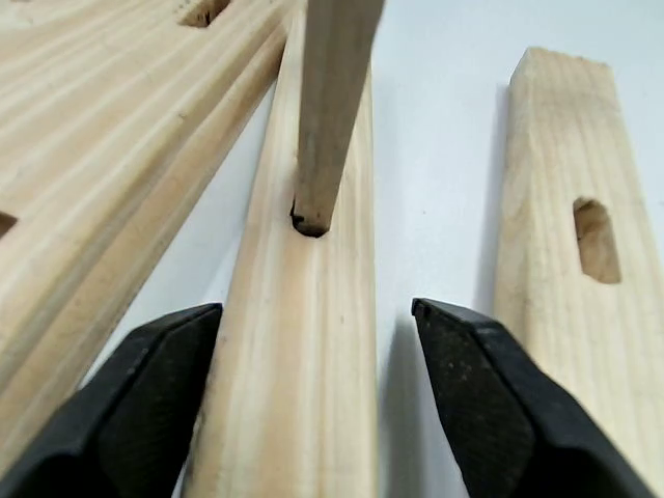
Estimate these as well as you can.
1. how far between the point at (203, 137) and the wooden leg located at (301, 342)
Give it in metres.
~0.096 m
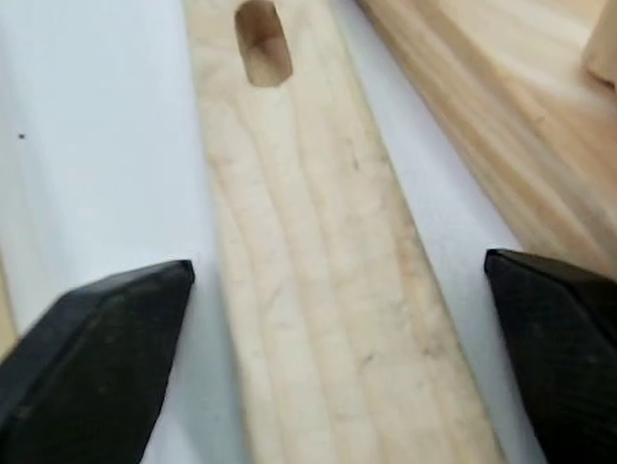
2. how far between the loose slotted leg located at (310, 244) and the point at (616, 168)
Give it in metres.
~0.057 m
